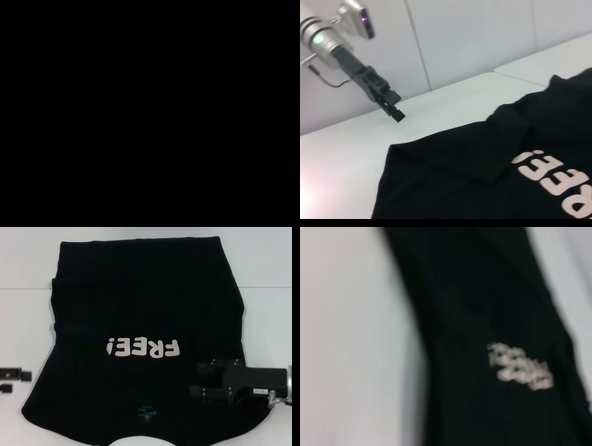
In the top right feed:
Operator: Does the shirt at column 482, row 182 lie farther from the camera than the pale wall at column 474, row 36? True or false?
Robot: false
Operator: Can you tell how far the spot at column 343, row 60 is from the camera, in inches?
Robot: It's about 21.0 inches away.
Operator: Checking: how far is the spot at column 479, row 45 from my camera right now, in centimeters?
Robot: It's 86.3 centimeters away.
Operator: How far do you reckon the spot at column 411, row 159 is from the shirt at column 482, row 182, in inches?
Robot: ~5.5 inches
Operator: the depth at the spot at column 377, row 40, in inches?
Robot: Depth: 29.4 inches.
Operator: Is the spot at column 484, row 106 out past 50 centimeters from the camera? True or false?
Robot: true
